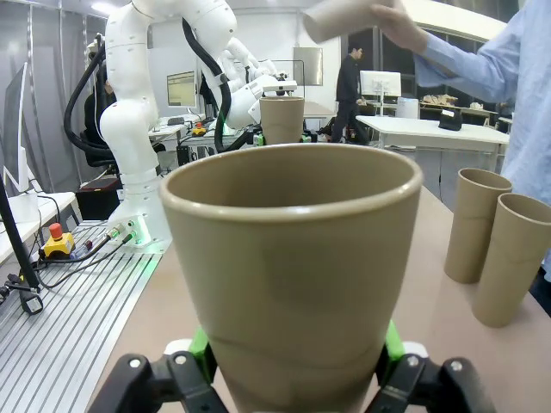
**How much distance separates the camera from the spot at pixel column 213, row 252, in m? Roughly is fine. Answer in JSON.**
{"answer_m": 0.06}

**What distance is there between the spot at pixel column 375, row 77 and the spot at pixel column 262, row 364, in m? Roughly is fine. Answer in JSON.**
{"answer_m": 5.50}

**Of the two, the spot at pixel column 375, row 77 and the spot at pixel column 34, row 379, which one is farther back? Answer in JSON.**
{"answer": "spot at pixel column 375, row 77"}

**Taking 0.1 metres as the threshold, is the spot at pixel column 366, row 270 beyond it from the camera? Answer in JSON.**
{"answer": false}

